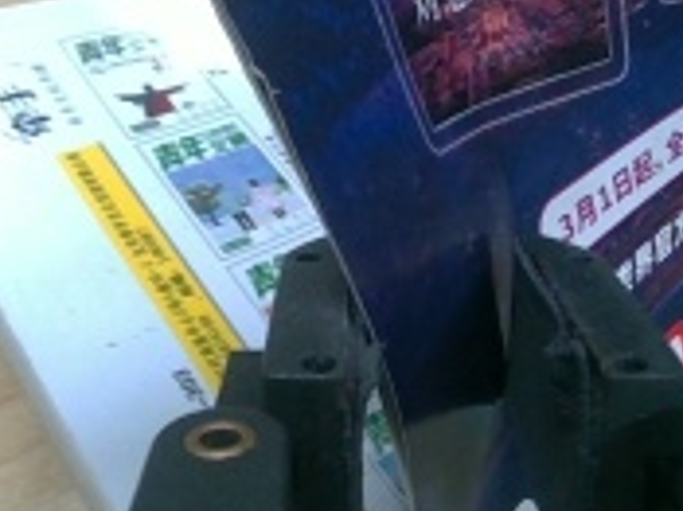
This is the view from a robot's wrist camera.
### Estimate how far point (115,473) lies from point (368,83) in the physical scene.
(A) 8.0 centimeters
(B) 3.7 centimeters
A

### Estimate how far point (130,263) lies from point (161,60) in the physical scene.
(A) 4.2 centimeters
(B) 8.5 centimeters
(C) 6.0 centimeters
C

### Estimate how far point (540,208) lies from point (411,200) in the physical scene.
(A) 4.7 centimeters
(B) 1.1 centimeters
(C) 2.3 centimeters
C

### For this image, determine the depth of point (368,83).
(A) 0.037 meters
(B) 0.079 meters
B

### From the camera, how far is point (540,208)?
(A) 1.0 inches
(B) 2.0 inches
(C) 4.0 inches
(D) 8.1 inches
C

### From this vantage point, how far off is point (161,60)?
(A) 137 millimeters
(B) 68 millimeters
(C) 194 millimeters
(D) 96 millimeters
C

